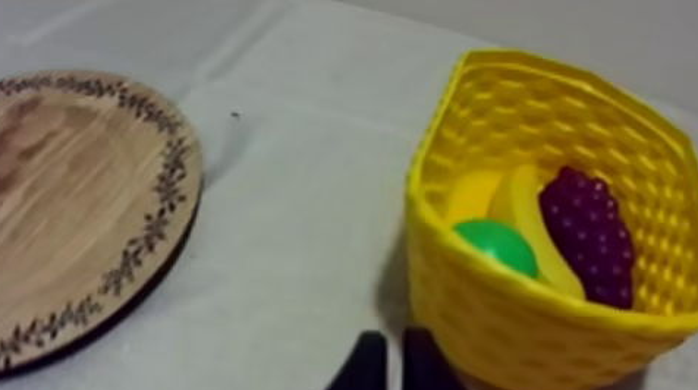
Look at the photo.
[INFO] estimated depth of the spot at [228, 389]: 28.3 centimetres
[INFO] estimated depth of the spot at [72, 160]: 39.2 centimetres
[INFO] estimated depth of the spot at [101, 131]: 41.6 centimetres
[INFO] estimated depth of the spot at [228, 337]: 30.6 centimetres
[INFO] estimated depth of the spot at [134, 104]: 43.5 centimetres
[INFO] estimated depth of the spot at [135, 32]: 53.4 centimetres
